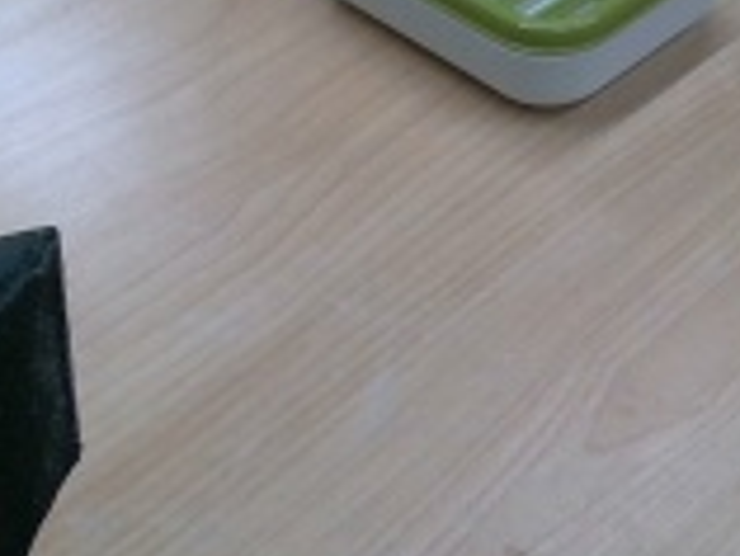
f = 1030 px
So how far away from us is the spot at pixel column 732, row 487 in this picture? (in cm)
23.9 centimeters.
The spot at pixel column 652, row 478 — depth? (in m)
0.243 meters.
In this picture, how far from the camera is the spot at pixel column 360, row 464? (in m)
0.254 meters.
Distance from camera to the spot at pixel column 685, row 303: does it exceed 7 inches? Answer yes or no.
Yes.
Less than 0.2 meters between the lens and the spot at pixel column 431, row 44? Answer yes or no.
No.
